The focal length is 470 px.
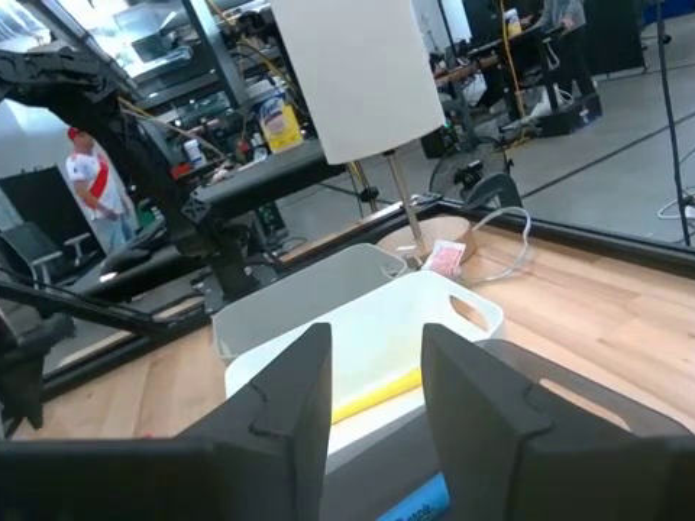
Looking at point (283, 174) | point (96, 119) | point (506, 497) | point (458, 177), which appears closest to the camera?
point (506, 497)

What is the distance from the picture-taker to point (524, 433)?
6.1cm

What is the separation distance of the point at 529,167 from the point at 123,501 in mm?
3960

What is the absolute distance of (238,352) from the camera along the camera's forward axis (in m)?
0.503

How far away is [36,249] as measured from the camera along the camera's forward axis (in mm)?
4571

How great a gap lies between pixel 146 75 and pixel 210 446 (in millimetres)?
5356

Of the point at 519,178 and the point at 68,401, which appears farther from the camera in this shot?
the point at 519,178

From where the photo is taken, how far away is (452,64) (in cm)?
515.3

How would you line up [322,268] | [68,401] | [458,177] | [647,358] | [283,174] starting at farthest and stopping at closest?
[458,177]
[283,174]
[68,401]
[322,268]
[647,358]

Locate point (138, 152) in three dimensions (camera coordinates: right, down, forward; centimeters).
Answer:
(-28.4, -14.6, 62.8)

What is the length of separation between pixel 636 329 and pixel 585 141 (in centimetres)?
387.7

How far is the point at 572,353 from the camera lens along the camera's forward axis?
374 millimetres

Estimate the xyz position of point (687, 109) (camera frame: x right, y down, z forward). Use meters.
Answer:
(2.495, -1.113, 3.488)

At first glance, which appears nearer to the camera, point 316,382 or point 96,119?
point 316,382

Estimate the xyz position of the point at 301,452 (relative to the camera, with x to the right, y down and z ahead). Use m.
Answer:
(-0.006, 0.026, 0.064)

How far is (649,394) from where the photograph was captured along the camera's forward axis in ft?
1.021

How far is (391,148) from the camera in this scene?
1.850ft

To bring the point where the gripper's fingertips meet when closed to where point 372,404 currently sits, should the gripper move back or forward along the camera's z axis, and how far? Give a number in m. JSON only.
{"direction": "forward", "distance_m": 0.231}

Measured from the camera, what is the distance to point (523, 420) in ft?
0.208

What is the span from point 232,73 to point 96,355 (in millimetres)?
722

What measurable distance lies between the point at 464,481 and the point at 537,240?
0.542 m

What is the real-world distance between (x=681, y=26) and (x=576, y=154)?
3.266m

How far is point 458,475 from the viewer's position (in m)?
0.084

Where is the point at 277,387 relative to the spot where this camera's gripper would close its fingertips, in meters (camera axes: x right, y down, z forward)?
(-0.019, 0.000, -0.037)

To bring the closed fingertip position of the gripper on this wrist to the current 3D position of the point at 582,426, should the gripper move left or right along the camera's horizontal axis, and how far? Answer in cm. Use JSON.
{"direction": "right", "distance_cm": 2.3}

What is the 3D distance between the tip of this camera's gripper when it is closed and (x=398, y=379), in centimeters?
24.8

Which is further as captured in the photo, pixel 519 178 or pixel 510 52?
pixel 510 52
